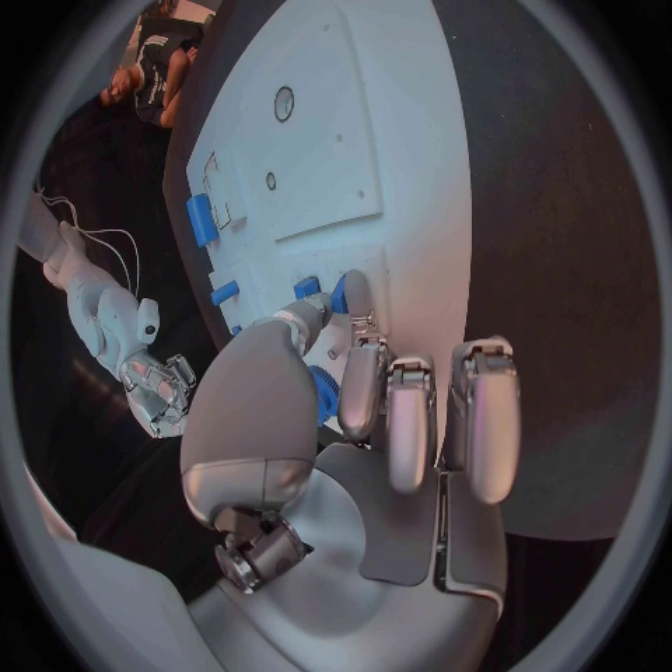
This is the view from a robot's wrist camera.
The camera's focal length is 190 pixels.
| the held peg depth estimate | 0.213 m |
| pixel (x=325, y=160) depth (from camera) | 0.100 m |
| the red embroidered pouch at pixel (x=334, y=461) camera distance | Can't see any red embroidered pouch |
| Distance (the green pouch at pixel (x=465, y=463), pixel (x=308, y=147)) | Can't see any green pouch |
